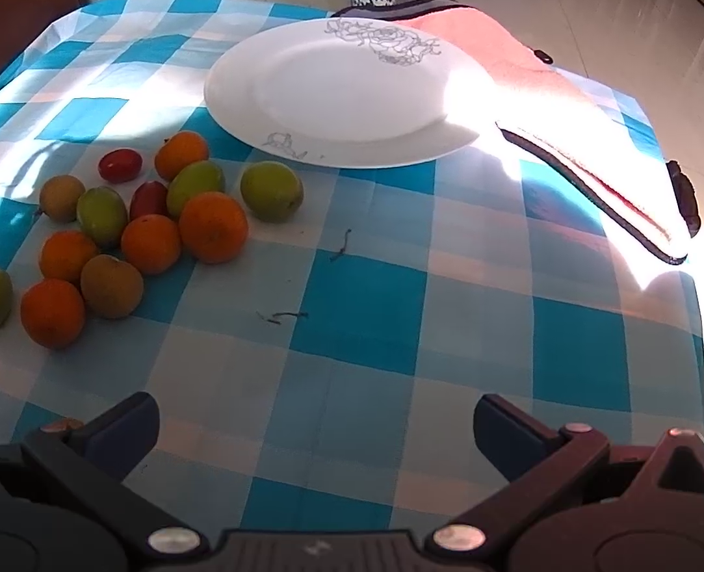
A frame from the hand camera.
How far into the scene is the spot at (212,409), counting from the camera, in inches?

Seen from the camera, the spot at (212,409) lies at a depth of 7.5in.

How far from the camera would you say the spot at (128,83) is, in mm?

The range from the camera to the spot at (128,83) is 330mm.

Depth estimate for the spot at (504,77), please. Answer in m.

In this image, the depth of the spot at (504,77) is roughly 0.324m.

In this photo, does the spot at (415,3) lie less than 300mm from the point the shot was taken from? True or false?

False.

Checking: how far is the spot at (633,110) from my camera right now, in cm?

The depth of the spot at (633,110) is 37.7cm.

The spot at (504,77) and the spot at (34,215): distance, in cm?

The vector from the spot at (504,77) to the spot at (34,215) has a length of 32.9cm.

